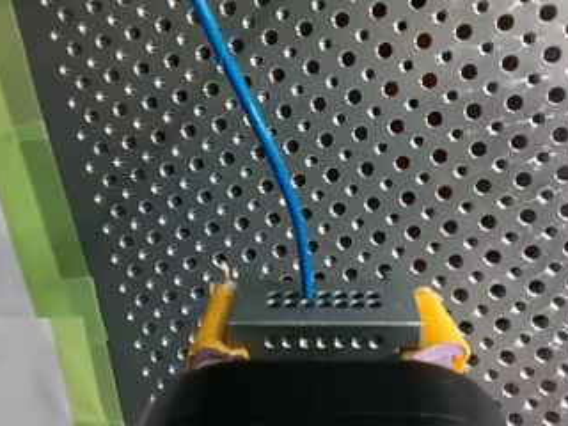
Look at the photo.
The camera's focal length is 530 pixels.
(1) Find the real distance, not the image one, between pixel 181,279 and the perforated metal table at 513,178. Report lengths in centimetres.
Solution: 20.9 centimetres
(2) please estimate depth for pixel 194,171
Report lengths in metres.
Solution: 0.327 metres
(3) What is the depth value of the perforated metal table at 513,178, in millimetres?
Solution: 277 millimetres
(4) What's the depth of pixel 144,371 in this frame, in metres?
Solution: 0.368 metres
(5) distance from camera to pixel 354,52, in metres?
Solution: 0.287 metres
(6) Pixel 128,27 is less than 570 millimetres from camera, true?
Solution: yes
